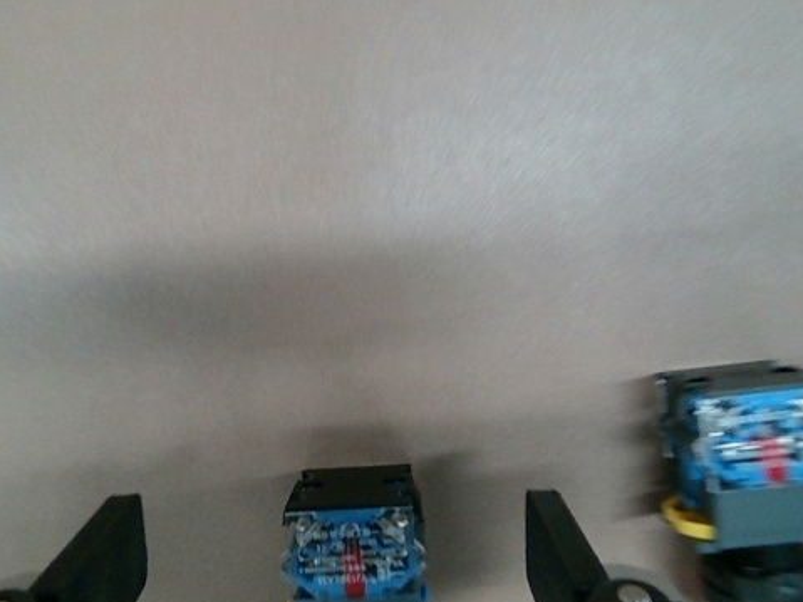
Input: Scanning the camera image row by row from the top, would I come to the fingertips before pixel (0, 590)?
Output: yes
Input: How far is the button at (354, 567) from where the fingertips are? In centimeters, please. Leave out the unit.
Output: 1.6
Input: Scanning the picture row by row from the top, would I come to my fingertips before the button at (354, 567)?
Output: yes
